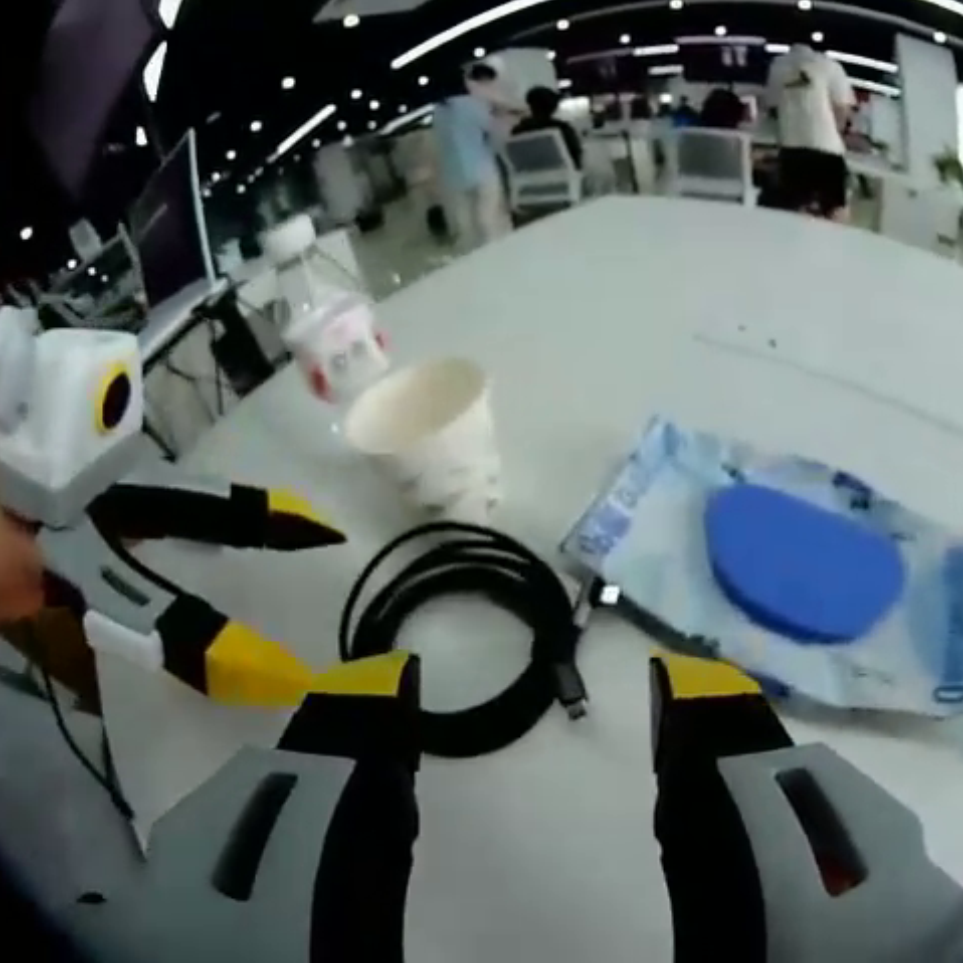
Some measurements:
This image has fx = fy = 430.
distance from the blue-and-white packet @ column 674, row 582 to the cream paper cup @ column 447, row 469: 11.0 cm
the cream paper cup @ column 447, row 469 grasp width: 5.7 cm
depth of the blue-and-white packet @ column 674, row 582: 17.2 cm
